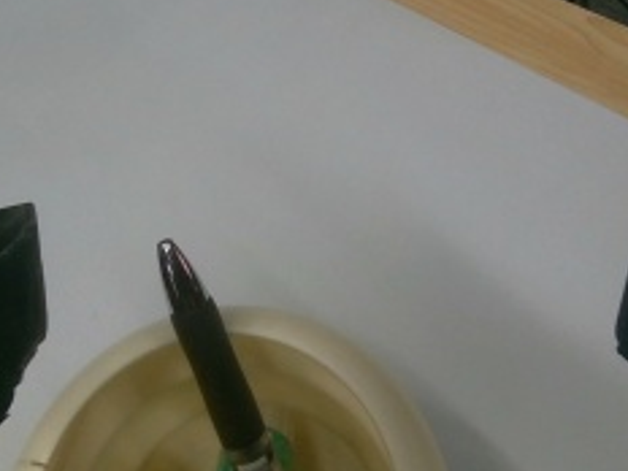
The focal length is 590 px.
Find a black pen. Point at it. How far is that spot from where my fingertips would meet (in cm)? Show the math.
Where the fingertips would meet: pixel (316, 228), depth ~ 11.2 cm
Black pen: pixel (236, 418), depth ~ 14.0 cm
Forward = object depth - fingertip depth = 14.0 - 11.2 = 2.8 cm
Right of the fingertips ~ -1.7 cm
Down from the fingertips ~ 4.7 cm
Total distance = sqrt(forward**2 + right**2 + down**2) = sqrt(2.8**2 + (-1.7)**2 + 4.7**2) = 5.7 cm
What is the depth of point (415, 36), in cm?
35.7
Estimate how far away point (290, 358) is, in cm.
15.2
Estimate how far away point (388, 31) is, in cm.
36.2
